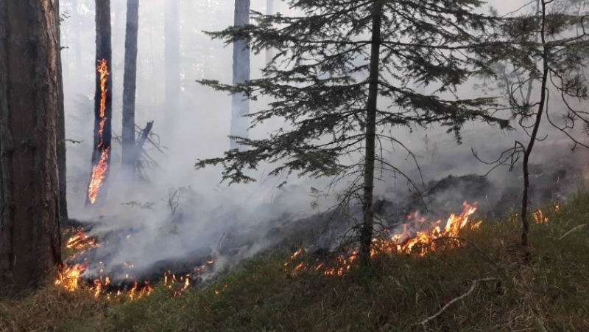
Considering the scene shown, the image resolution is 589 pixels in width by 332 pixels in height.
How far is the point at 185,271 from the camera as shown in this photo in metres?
6.52

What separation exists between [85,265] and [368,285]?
548 centimetres

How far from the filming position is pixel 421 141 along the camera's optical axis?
15.7 metres

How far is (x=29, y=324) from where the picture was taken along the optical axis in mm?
4602

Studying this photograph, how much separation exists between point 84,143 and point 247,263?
817 inches

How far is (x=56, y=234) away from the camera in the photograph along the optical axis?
18.2 feet

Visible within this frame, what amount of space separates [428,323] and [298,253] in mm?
2593

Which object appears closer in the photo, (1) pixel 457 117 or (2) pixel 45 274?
(1) pixel 457 117

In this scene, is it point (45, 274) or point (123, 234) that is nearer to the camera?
point (45, 274)

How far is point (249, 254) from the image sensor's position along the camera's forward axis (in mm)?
6625

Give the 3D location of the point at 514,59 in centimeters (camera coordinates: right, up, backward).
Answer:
(228, 110, -365)

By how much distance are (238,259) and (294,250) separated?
3.83 ft

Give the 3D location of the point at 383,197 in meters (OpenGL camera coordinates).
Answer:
(2.04, -0.71, -8.02)

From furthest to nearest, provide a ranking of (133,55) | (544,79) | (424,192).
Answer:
(133,55), (424,192), (544,79)

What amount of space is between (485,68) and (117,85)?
43.9 metres

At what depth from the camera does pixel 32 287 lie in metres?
5.23

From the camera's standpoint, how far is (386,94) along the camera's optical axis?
167 inches

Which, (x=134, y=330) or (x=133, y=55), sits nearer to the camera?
(x=134, y=330)

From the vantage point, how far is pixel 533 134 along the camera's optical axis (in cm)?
370

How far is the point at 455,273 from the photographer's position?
12.6ft

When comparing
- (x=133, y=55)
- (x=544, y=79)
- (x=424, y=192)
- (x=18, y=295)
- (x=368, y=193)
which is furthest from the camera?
(x=133, y=55)

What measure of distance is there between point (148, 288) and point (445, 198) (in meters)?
5.95

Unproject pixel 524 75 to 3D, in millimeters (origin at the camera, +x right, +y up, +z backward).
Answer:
(12039, 4719, -18438)
